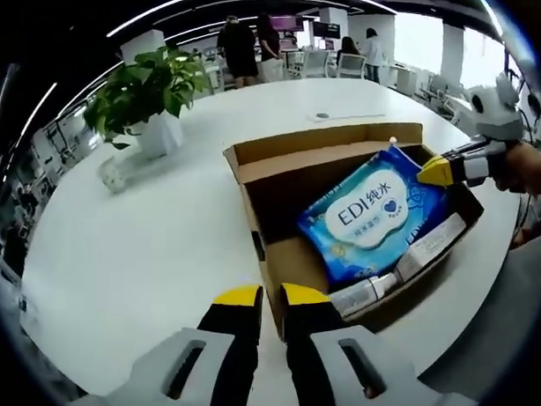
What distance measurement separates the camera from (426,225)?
0.153 m

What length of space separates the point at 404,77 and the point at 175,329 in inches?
212.14

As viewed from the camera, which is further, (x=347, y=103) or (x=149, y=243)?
(x=347, y=103)

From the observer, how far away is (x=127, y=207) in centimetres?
34.0

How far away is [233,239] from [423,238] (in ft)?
0.806

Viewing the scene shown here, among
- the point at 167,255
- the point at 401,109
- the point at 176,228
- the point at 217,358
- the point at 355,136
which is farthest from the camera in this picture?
the point at 401,109

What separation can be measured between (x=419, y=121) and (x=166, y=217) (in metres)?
0.839

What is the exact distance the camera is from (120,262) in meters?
0.244

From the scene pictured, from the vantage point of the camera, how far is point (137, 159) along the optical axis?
491mm

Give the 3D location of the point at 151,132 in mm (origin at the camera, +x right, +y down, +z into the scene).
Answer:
(-317, -186, 394)

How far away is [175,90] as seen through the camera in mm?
355

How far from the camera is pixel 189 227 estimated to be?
282 millimetres

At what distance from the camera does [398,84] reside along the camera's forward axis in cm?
314.8

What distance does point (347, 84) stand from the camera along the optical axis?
0.810 meters

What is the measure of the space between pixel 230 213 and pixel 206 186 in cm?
9.3

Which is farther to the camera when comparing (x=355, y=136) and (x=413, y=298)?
(x=355, y=136)

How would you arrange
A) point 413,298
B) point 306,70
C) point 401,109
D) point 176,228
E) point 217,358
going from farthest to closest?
1. point 306,70
2. point 401,109
3. point 176,228
4. point 413,298
5. point 217,358

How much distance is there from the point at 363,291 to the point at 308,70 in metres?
2.767

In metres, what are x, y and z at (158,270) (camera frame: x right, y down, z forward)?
(-0.171, 0.103, 0.233)

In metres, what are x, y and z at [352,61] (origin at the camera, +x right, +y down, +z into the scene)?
(1.290, -2.235, 2.083)

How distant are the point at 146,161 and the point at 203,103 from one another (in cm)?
48.1

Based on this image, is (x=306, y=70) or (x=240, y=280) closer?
(x=240, y=280)

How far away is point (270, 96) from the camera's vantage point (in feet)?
2.268
